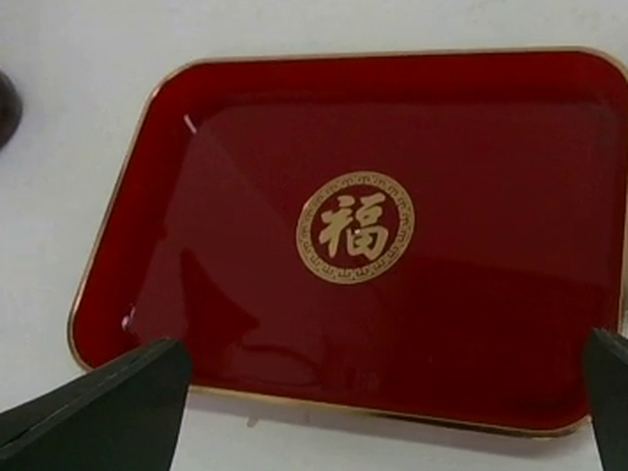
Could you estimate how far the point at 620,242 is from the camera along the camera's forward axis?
252 mm

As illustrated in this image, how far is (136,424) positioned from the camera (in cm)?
12.4

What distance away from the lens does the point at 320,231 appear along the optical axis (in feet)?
1.046

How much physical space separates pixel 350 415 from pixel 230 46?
22.0 cm

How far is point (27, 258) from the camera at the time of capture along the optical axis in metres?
0.382

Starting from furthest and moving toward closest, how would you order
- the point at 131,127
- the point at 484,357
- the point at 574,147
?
the point at 131,127 → the point at 574,147 → the point at 484,357

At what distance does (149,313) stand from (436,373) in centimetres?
14.1

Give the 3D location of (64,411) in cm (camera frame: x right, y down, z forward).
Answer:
(-3.5, 2.5, 10.4)

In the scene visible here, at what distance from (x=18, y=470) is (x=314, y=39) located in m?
0.317

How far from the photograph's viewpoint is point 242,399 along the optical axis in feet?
0.982

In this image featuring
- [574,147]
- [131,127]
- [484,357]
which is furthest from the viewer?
[131,127]

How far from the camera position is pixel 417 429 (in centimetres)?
26.7

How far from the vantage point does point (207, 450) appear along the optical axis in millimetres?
296

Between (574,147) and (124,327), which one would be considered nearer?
(574,147)

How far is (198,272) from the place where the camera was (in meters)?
0.334

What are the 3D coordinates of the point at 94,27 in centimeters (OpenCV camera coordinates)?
(-13.2, -12.6, 44.6)

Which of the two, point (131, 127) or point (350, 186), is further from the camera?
point (131, 127)

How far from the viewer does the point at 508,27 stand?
333 mm

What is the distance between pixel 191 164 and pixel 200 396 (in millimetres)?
120

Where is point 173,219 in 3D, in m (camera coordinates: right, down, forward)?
(-0.068, -0.007, 0.353)

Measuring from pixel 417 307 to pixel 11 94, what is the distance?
28.3 cm

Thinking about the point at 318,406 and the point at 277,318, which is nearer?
the point at 318,406

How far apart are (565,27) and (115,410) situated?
0.932 ft
